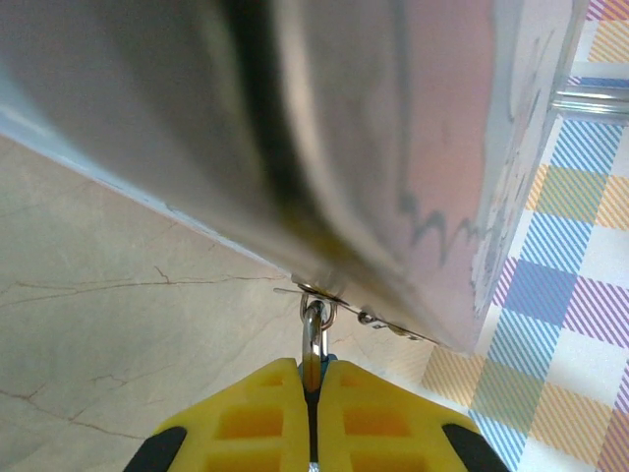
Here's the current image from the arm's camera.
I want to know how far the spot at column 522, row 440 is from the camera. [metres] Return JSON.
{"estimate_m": 0.590}

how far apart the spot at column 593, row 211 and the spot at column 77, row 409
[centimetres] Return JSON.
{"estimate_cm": 75.2}

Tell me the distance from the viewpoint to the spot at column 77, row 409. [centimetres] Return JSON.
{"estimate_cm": 9.4}

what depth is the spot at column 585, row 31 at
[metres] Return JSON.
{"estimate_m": 0.543}

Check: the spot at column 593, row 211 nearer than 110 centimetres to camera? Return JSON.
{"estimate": true}

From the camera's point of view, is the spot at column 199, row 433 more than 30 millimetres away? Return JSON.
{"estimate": true}

